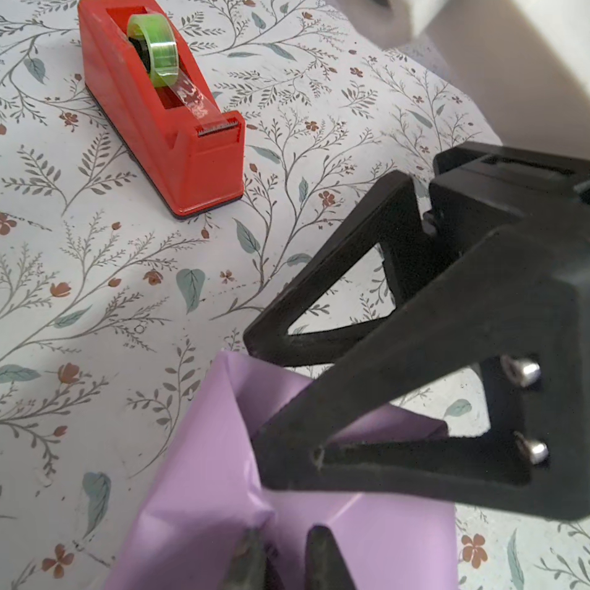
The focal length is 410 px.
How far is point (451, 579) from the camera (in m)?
0.106
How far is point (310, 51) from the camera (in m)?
0.477
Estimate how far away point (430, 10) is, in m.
0.081
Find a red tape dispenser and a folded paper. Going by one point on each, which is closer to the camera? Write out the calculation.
Red tape dispenser: at (169, 119), depth ≈ 28.2 cm
Folded paper: at (401, 564), depth ≈ 10.2 cm
Compare the depths: 10.2 < 28.2
Closer: folded paper
